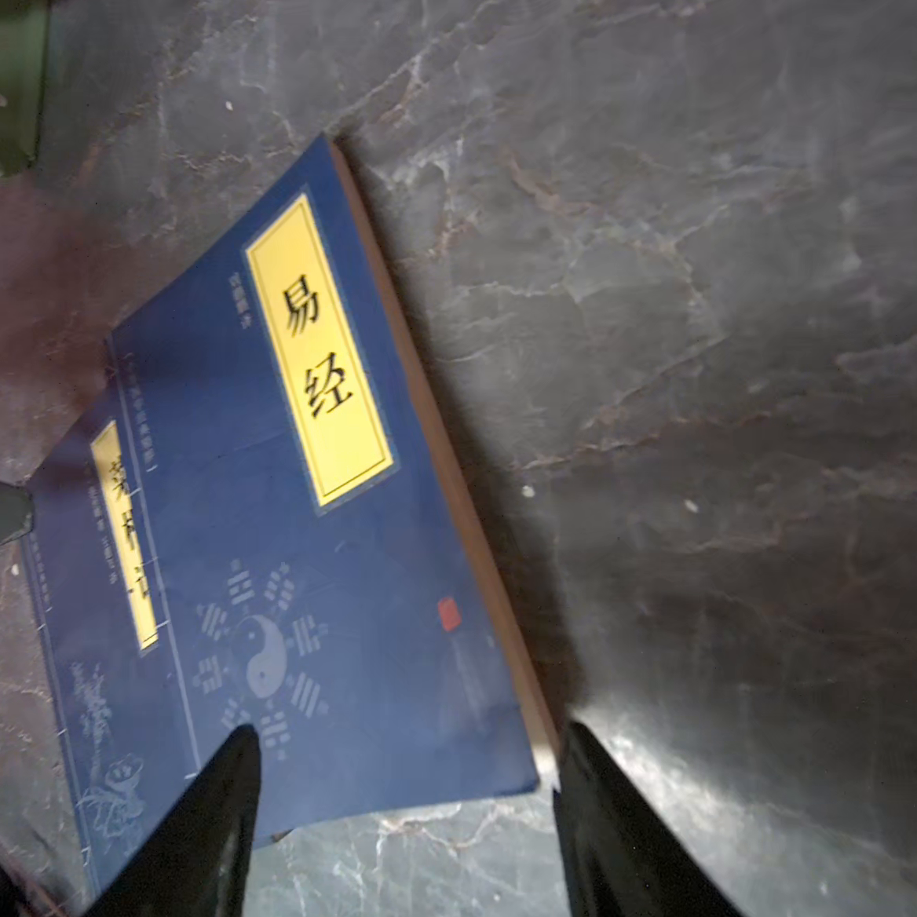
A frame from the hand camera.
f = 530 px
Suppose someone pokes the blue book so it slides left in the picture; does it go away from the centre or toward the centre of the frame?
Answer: away from the centre
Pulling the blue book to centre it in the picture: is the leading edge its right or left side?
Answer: right
